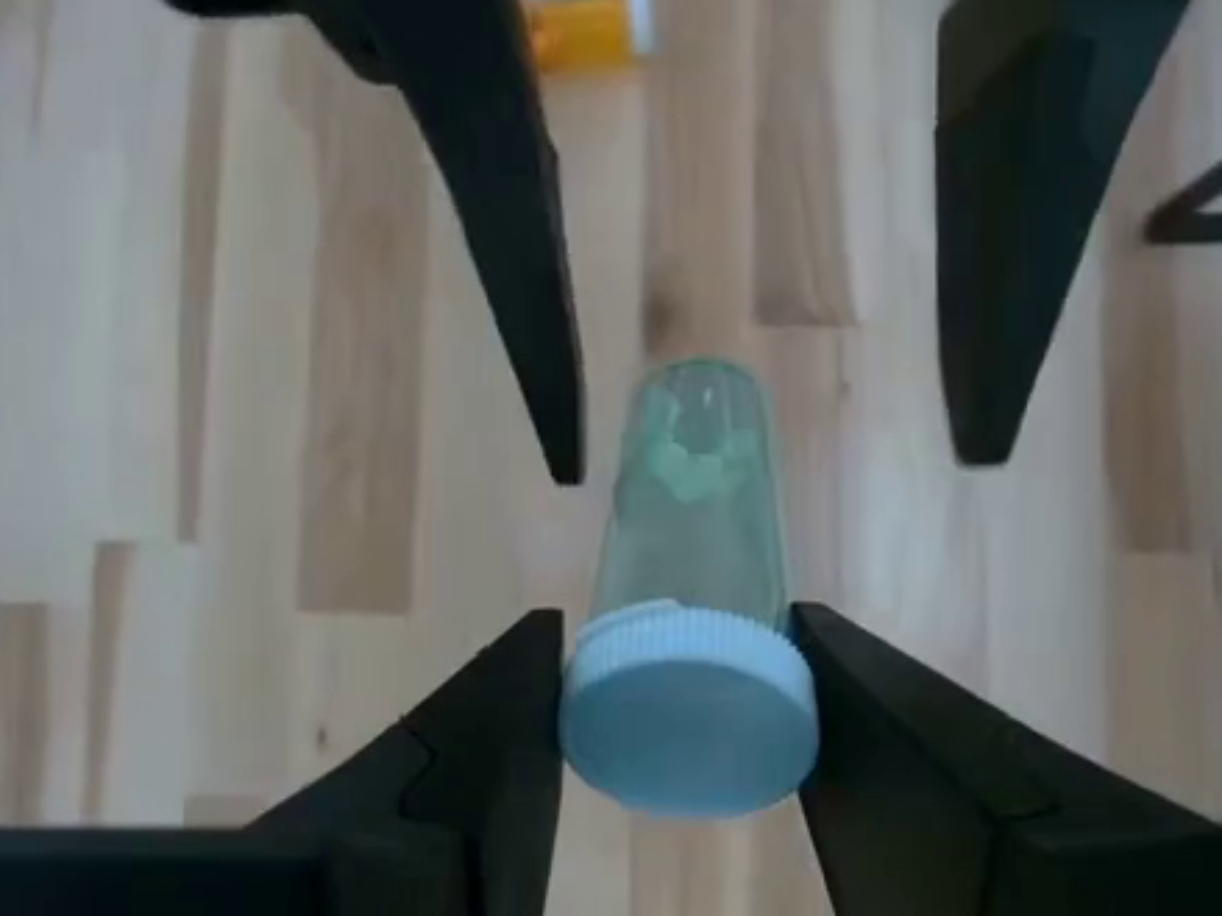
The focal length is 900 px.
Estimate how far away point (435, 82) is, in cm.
10.7
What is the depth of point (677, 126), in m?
0.36
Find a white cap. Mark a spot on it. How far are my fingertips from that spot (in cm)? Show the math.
Where the fingertips would meet: pixel (673, 645), depth ≈ 10.9 cm
White cap: pixel (691, 700), depth ≈ 8.4 cm
Ahead = object depth − fingertip depth = 8.4 − 10.9 = -2.5 cm
Right of the fingertips ≈ -0.1 cm
Down from the fingertips ≈ 0.1 cm
Total distance = √(ahead² + right² + down²) = √((-2.5)² + (-0.1)² + 0.1²) = 2.5 cm
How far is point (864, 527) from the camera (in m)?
0.34
